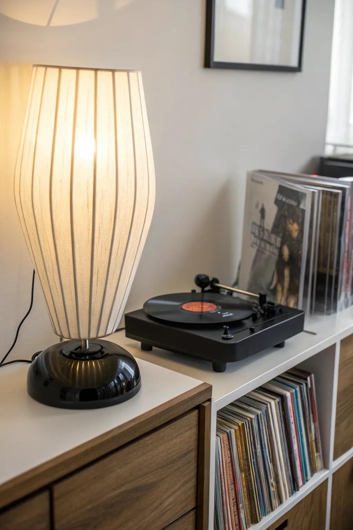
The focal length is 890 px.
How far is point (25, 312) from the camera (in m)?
2.098
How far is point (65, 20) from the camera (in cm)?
205.4
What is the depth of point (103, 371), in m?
1.814
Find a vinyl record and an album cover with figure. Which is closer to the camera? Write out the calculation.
Vinyl record: at (197, 308), depth ~ 218.1 cm
Album cover with figure: at (274, 239), depth ~ 246.9 cm
Comparison: 218.1 < 246.9
Closer to the camera: vinyl record
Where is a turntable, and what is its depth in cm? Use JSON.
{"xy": [214, 323], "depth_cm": 207.8}
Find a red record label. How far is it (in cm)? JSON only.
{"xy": [199, 307], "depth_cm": 219.1}
